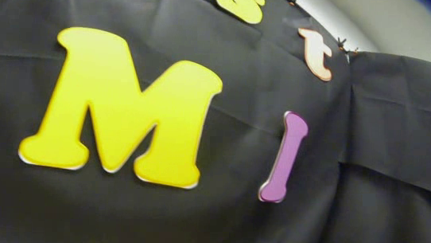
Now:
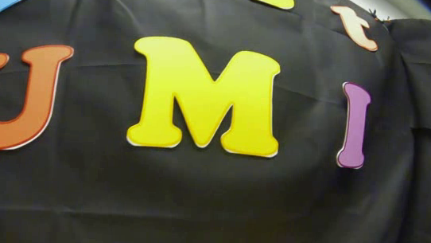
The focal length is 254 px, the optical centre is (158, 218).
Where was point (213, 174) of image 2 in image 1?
[120, 205]
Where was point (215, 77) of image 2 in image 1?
[143, 88]
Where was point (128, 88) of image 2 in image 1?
[35, 89]
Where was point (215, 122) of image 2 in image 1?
[131, 142]
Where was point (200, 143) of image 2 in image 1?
[109, 166]
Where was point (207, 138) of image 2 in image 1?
[119, 161]
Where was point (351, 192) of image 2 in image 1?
[266, 224]
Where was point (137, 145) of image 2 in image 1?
[31, 163]
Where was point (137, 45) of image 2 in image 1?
[61, 36]
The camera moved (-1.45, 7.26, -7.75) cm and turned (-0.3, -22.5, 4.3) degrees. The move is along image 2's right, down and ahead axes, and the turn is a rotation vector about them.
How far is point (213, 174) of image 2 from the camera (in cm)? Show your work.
In image 1: (120, 205)
Lens distortion: too large to triangulate
Estimated depth ≈ 52.1 cm
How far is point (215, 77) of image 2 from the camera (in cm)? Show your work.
In image 1: (143, 88)
Lens distortion: too large to triangulate
Estimated depth ≈ 45.4 cm
